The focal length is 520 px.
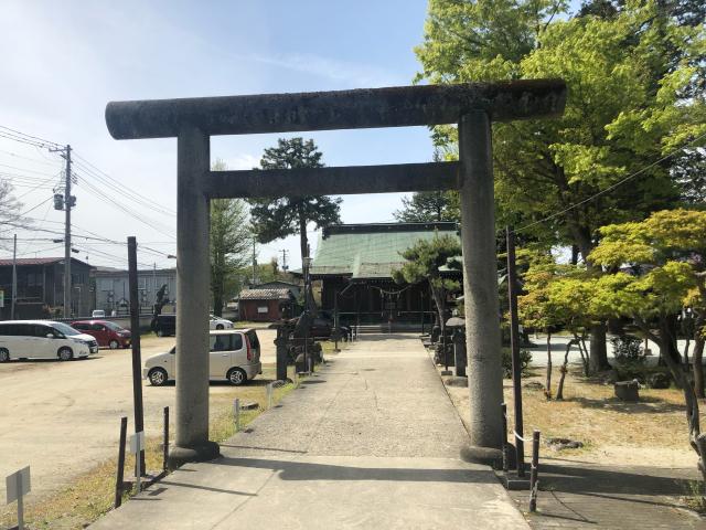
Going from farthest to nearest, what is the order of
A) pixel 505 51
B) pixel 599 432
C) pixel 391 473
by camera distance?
pixel 505 51, pixel 599 432, pixel 391 473

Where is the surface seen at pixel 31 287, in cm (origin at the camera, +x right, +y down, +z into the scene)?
(-3246, 228, 5262)

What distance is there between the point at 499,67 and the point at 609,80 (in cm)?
336

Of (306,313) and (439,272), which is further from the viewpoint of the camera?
(439,272)

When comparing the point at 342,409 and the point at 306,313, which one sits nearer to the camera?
the point at 342,409

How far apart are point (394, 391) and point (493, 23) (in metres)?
13.4

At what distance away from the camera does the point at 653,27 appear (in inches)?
651

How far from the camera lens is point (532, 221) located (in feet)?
61.7

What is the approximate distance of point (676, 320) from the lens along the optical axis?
725 inches

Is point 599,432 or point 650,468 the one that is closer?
point 650,468

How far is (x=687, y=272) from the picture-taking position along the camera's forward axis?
8578mm

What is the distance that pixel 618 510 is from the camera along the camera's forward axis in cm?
584

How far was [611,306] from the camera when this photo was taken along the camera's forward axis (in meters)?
9.06

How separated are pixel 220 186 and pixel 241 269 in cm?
4523

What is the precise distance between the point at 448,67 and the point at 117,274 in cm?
6718

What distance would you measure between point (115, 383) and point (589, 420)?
46.9 ft

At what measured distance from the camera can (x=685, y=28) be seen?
1577cm

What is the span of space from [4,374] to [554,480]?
20.8 metres

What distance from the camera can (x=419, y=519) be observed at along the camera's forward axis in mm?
5535

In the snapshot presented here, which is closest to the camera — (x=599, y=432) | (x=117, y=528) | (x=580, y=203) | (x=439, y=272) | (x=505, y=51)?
(x=117, y=528)

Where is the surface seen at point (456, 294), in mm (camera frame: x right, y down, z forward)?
(6038, 1711, 30516)

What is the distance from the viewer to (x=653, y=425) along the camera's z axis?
35.1ft

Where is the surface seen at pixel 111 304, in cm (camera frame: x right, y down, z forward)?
(-3361, 546, 7269)
